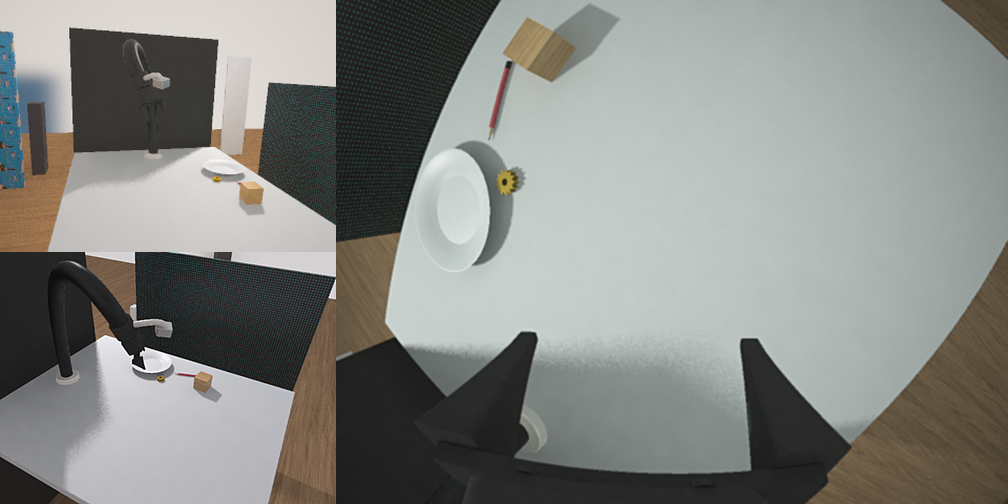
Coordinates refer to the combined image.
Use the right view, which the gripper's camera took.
The distance between the lens and the plate at 453,210 is four hundred thirty-eight millimetres.
Between the gear at 508,181 and the pencil at 498,97, the distance is one hundred twenty millimetres.
Depth comparison of the gear at 508,181 and the cube at 539,49: the farther is the gear.
Measured from the camera, pixel 599,39 is three hundred fifty-five millimetres away.
Measured from the camera, the pencil at 498,97 is three hundred ninety millimetres away.
